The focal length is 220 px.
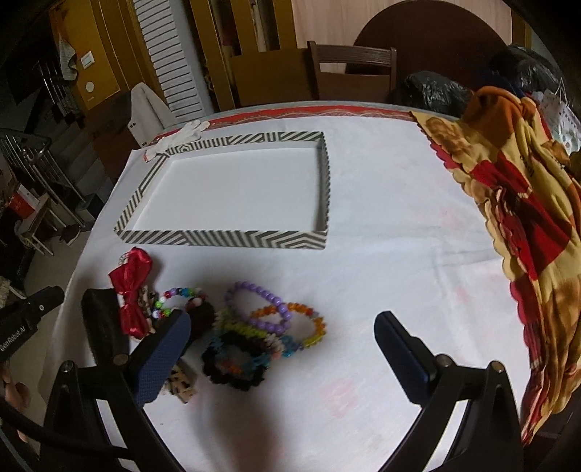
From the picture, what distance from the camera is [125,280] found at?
0.732 feet

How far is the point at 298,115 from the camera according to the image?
48.0cm

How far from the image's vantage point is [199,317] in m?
0.217

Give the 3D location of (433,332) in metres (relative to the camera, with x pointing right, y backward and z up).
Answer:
(0.169, -0.191, -0.094)

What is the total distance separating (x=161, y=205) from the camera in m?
0.350

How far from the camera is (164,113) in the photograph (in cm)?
80.8

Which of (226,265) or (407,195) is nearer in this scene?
(226,265)

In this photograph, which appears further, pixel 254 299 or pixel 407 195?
pixel 407 195

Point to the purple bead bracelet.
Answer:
[261, 308]

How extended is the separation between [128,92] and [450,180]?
1259 mm

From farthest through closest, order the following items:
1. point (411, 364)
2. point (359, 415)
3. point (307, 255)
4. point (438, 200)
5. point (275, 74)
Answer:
point (275, 74), point (438, 200), point (307, 255), point (359, 415), point (411, 364)

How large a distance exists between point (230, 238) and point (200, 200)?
0.124 meters

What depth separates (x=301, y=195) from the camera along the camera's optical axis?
0.317 meters

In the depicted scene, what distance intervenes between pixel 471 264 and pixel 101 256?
0.599 m

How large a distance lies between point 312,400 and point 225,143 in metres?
0.434

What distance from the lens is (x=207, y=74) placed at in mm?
898

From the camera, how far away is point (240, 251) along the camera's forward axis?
27.7cm

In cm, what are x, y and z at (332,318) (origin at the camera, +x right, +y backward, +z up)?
(5.4, -21.9, -7.3)
